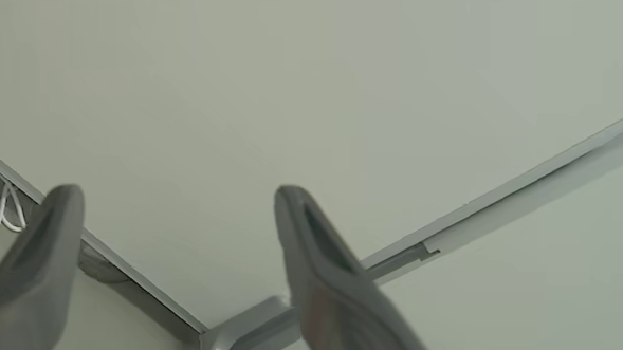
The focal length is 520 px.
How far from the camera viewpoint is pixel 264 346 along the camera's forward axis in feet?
3.318

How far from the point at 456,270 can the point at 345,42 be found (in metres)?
0.480

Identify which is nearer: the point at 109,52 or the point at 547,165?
the point at 109,52

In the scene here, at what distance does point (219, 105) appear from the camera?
28.35 inches

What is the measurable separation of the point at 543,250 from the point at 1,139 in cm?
90.2

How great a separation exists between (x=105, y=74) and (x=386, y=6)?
0.379m

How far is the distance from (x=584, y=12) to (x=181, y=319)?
79.2 cm

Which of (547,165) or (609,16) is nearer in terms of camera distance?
(609,16)

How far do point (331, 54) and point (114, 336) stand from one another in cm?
58.1

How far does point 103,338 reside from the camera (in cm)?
81.2

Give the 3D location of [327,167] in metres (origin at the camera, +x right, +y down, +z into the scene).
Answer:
(0.022, -0.011, 0.812)

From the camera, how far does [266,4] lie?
65.7 centimetres

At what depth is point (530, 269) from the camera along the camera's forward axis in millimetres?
998

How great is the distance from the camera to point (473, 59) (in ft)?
2.466

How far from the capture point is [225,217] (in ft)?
2.730

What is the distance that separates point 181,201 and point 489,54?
0.485 metres

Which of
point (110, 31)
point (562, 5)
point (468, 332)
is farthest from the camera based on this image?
point (468, 332)

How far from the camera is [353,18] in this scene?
689 mm

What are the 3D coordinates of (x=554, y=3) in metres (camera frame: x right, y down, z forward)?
(0.305, -0.220, 0.728)

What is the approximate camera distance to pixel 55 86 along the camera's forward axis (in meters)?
0.659

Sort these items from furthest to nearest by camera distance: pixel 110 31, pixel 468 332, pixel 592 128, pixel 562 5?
1. pixel 468 332
2. pixel 592 128
3. pixel 562 5
4. pixel 110 31

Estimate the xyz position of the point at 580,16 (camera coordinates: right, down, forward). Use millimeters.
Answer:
(342, -206, 743)

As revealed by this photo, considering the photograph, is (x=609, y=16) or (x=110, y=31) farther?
(x=609, y=16)
